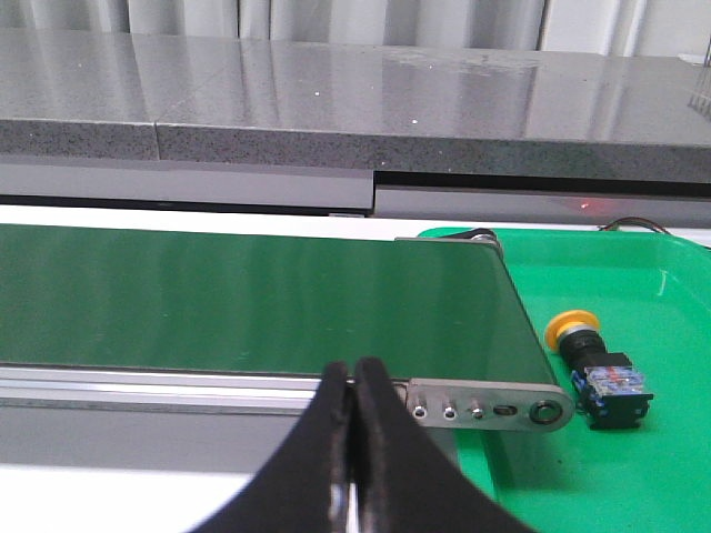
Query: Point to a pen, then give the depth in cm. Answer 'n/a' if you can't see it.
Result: n/a
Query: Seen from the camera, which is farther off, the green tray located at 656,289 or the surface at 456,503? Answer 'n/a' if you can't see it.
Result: The farther one is the green tray located at 656,289.
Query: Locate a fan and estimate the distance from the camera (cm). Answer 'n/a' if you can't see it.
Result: n/a
